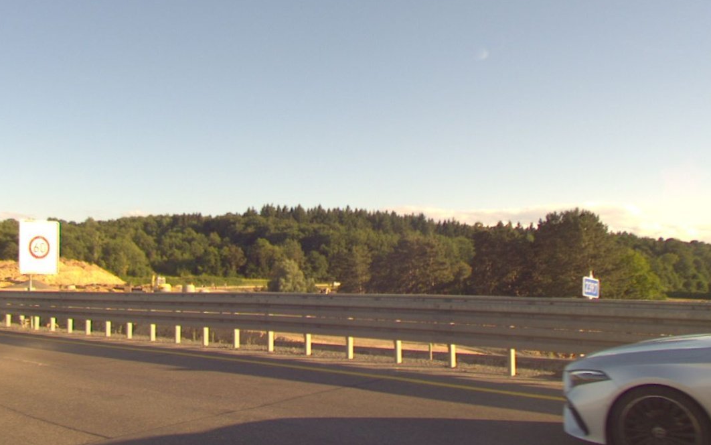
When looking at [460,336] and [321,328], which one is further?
[321,328]

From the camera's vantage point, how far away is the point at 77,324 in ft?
56.0

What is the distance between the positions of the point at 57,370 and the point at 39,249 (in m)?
10.7

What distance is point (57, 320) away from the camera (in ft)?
65.8

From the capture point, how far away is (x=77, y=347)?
1501 cm

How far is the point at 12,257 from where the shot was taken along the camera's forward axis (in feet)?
64.4

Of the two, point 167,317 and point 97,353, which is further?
point 167,317

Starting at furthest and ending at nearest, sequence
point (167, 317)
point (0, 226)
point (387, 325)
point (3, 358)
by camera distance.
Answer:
point (0, 226), point (167, 317), point (387, 325), point (3, 358)

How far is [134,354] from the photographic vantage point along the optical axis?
13.3 m

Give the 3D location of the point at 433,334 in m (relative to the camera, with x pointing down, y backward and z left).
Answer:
(1.70, -10.46, -1.21)

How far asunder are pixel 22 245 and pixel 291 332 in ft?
39.0

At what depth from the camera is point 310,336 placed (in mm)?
11974

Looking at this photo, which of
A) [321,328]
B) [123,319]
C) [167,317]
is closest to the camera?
[321,328]

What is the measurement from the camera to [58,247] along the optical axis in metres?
20.8

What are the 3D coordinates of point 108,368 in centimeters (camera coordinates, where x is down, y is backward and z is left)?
(245, -1113, 426)

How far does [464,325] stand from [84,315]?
11.0 metres

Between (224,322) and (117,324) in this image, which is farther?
(117,324)

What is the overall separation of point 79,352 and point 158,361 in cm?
294

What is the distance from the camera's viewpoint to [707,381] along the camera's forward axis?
4936mm

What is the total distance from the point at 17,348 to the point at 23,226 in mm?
14116

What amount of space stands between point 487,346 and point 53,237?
1580 cm

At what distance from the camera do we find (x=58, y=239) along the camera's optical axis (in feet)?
67.8

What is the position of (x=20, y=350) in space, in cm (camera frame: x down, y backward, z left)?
(155, -797, 417)
